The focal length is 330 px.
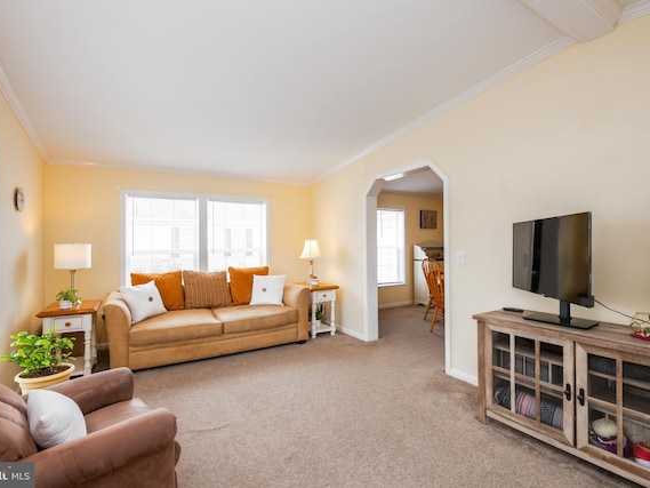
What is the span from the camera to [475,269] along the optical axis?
2.93 metres

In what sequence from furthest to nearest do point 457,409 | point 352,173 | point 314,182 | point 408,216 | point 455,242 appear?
point 408,216, point 314,182, point 352,173, point 455,242, point 457,409

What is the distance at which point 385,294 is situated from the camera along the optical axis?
6.66m

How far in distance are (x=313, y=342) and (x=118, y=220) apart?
9.79ft

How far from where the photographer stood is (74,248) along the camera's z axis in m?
3.34

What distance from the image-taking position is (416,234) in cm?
697

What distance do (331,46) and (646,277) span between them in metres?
2.35

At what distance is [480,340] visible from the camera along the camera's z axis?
2.34m

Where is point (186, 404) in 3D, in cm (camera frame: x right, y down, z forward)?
(-111, 128, 264)

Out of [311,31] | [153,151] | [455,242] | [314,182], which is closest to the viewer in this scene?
[311,31]

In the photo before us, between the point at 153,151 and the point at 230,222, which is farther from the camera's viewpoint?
the point at 230,222

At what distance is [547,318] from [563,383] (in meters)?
0.40

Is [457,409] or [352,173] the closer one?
[457,409]

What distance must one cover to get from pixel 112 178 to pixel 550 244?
475cm

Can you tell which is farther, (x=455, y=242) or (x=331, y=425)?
(x=455, y=242)

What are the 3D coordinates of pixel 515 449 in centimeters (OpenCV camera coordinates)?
(115, 125, 202)

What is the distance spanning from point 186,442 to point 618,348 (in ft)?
8.23

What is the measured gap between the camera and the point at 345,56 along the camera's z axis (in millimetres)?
2260

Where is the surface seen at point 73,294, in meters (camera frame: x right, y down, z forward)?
(-2.56, 0.51, 3.34)

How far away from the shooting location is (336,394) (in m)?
2.78

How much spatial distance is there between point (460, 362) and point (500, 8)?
273 cm

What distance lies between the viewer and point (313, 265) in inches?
214

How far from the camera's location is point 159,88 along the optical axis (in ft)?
8.22
